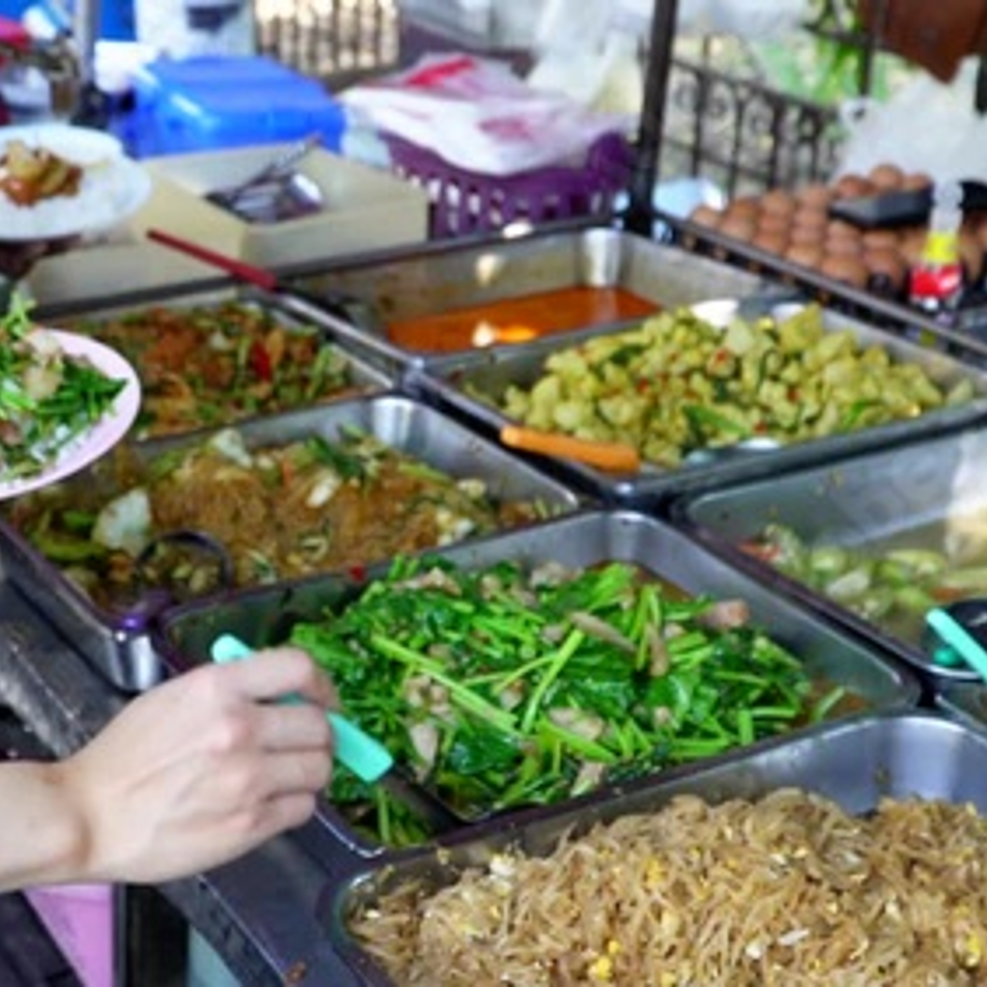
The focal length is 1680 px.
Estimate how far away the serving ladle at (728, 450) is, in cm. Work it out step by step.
Endpoints: (682, 460), (782, 440)
Actual size: about 15.2 cm
Size in the image = sqrt((782 - 682)^2 + (460 - 440)^2) = 102 px
Depth = focal length * actual size / size in the image = 1680 * 15.2 / 102 = 250.4 cm
